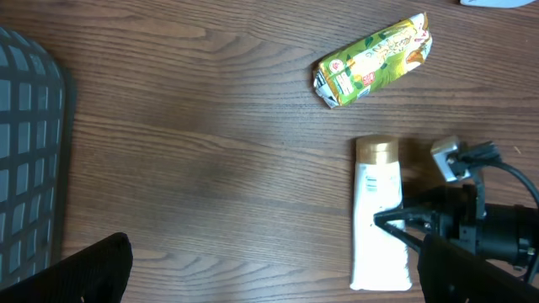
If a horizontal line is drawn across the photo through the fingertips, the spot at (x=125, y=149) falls above it.
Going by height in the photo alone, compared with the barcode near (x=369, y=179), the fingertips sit lower.
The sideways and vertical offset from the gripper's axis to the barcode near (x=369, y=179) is 120 mm to the right and 104 mm down.
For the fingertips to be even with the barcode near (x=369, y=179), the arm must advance 214 mm.
